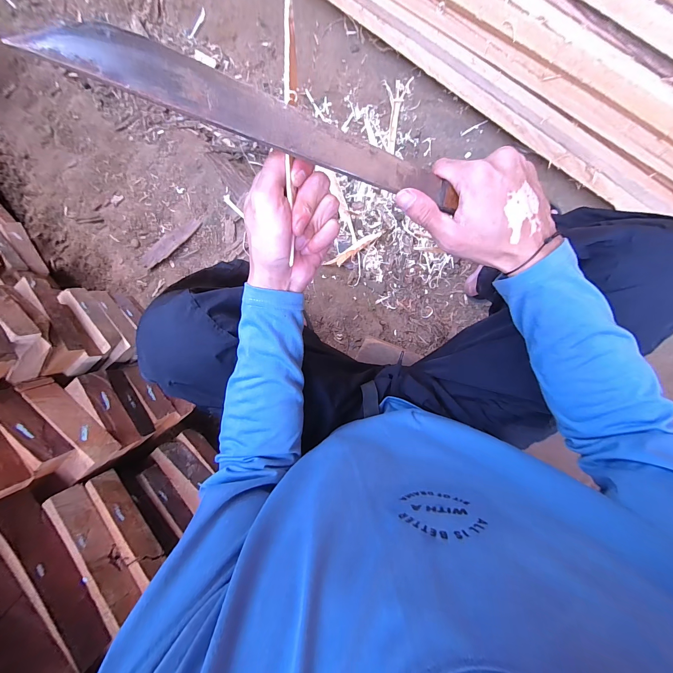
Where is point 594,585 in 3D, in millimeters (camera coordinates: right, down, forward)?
(163, 157, 190)

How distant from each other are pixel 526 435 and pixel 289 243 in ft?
1.419

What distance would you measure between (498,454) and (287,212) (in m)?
0.344

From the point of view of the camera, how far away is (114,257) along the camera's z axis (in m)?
0.822

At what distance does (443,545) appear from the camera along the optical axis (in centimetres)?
21.3

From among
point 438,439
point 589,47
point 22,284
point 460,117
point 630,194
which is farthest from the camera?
point 460,117

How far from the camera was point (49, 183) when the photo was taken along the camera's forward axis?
84.9 cm

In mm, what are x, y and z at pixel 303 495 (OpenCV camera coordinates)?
(-30, 143, 269)

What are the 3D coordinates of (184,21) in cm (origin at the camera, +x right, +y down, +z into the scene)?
(-43.1, -89.2, 85.1)

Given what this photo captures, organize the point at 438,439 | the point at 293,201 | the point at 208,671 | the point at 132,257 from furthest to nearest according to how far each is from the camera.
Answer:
the point at 132,257, the point at 438,439, the point at 293,201, the point at 208,671

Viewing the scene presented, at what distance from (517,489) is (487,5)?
72.6cm

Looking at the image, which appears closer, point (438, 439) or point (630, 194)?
point (438, 439)

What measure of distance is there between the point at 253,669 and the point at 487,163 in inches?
14.33

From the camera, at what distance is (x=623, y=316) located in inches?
13.00

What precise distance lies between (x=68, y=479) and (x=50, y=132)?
101.5cm

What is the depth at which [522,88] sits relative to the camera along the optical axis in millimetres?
540

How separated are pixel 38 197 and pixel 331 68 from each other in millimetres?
879

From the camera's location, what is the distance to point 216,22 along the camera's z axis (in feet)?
2.703

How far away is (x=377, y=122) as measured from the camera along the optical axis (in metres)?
0.757

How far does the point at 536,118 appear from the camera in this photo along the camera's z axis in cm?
55.6

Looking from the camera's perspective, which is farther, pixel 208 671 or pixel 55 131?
pixel 55 131

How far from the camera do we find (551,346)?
0.972 feet

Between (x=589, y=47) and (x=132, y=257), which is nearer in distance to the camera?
(x=589, y=47)
